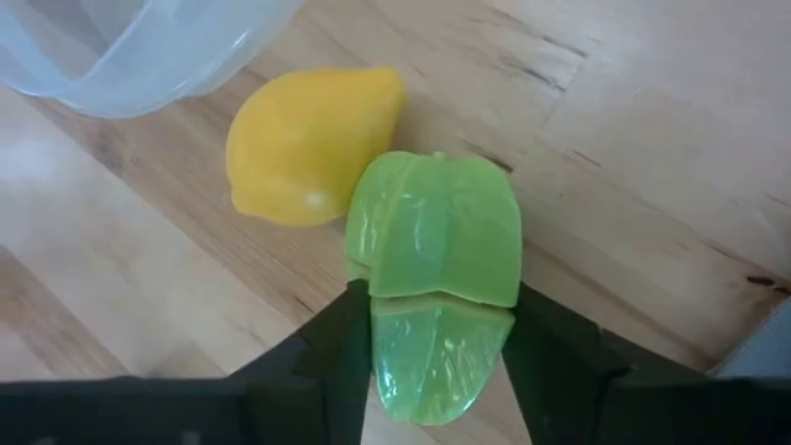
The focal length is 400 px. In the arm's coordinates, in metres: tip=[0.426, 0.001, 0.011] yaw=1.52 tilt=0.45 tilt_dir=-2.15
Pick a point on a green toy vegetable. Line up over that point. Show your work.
Green toy vegetable: pixel (433, 265)
Going straight down, the gripper lands at: (436, 292)
Offset right in the picture ≈ 0.004 m
Offset up in the picture ≈ 0.012 m
Picture right, in the arm's axes = (cos(yaw), sin(yaw)) = (cos(1.52), sin(1.52)) = (0.051, 0.999)
Picture up, in the arm's axes = (-sin(yaw), cos(yaw)) = (-0.999, 0.051)
Move = offset right × picture right + offset up × picture up = 0.004 × (0.051, 0.999) + 0.012 × (-0.999, 0.051) = (-0.012, 0.005) m
Goal = tip + move = (0.426, 0.001) + (-0.012, 0.005) = (0.414, 0.006) m
Length of the move = √((-0.012)² + 0.005²) = 0.013 m
Lined up before the move (within 0.02 m)? 0.013 < 0.02, so yes
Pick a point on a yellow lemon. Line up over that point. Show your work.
Yellow lemon: pixel (310, 142)
Going straight down, the gripper lands at: (436, 292)
Offset right in the picture ≈ -0.030 m
Offset up in the picture ≈ 0.040 m
Picture right, in the arm's axes = (cos(yaw), sin(yaw)) = (cos(1.52), sin(1.52)) = (0.051, 0.999)
Picture up, in the arm's axes = (-sin(yaw), cos(yaw)) = (-0.999, 0.051)
Move = offset right × picture right + offset up × picture up = -0.030 × (0.051, 0.999) + 0.040 × (-0.999, 0.051) = (-0.041, -0.028) m
Goal = tip + move = (0.426, 0.001) + (-0.041, -0.028) = (0.385, -0.027) m
Length of the move = √((-0.041)² + (-0.028)²) = 0.050 m
Lined up before the move (within 0.02 m)? 0.050 ≥ 0.02, so no
